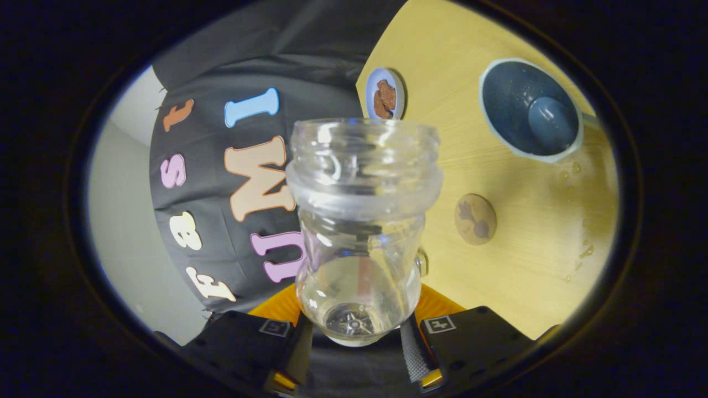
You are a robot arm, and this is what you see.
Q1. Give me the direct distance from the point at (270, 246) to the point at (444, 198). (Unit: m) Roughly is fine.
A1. 0.74 metres

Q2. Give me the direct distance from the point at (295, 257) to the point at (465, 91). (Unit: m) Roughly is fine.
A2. 0.89 metres

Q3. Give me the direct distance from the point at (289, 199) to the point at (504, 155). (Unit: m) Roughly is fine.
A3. 0.73 metres

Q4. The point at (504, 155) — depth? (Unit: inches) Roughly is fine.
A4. 7 inches

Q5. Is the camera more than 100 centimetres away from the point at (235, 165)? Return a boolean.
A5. false

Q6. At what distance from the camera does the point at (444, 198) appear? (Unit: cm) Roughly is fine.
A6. 35 centimetres

